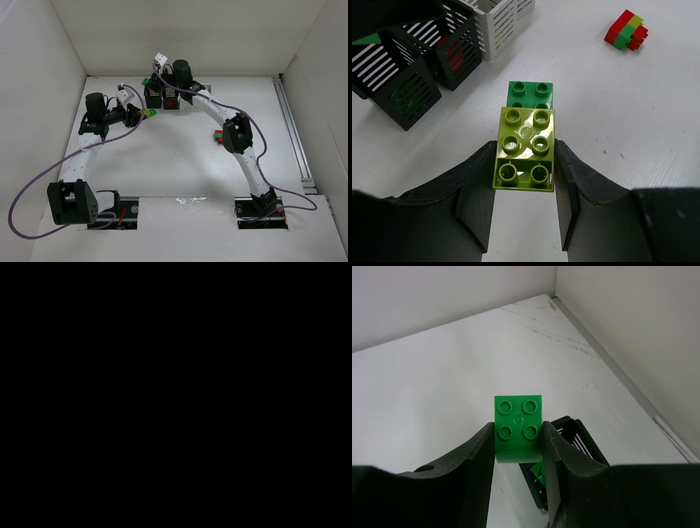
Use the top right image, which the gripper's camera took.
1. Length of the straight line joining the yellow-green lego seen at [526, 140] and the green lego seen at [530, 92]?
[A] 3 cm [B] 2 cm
A
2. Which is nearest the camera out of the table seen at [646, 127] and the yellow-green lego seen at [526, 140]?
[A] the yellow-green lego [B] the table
A
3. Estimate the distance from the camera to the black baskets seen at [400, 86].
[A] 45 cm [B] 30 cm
B
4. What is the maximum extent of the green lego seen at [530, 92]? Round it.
3 cm
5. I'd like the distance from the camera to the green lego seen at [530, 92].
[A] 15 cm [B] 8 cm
A
